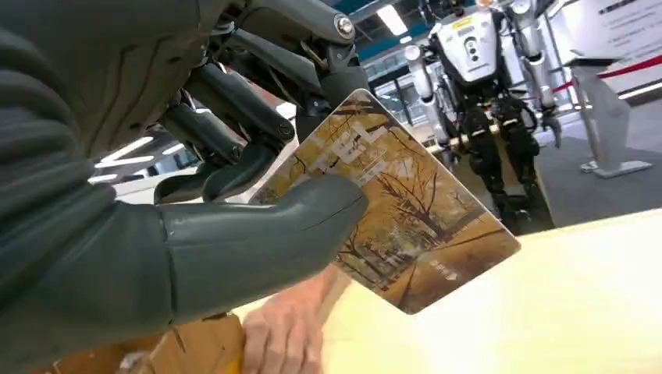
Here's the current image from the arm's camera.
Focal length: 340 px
<question>If I'm looking through this camera, how far away is pixel [215, 328], in centimetres? No need to be exact.</question>
<answer>It's 26 cm away.</answer>
<question>Calculate the distance from pixel [190, 357] to pixel [304, 330]. In centimetres, please. No need to be exact.</question>
<answer>Just about 10 cm.</answer>
<question>From where this photo was taken, how far away is pixel [261, 346], in centimetres? No need to be exact.</question>
<answer>That's 27 cm.</answer>
<question>How far away does pixel [304, 330] sit from the point where this was shot, in centimetres? No need to be exact.</question>
<answer>Depth: 30 cm.</answer>
<question>Pixel [171, 353] vs pixel [115, 358], which is nearer the lens?</question>
<answer>That's pixel [171, 353].</answer>
<question>How far is pixel [261, 346] away from pixel [215, 328], in centimetres? No need to be exact.</question>
<answer>roughly 4 cm</answer>
